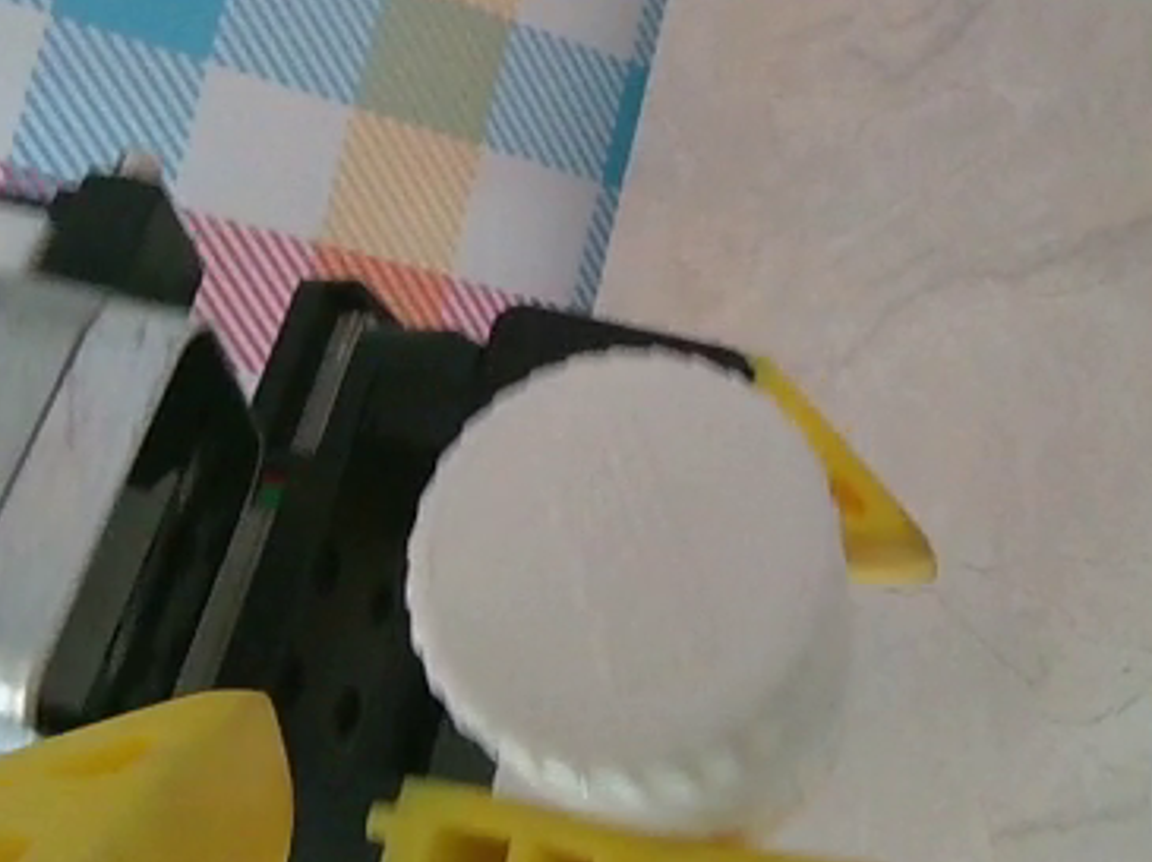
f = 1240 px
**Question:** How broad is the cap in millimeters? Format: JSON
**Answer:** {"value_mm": 42}

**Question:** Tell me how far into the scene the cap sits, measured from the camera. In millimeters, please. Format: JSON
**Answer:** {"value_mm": 111}

